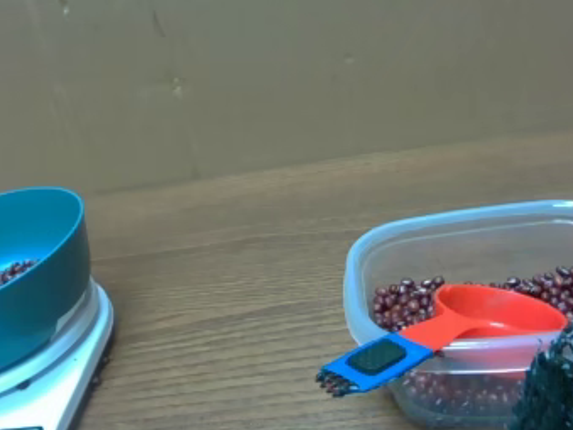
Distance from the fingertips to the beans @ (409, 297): 25.5 centimetres.
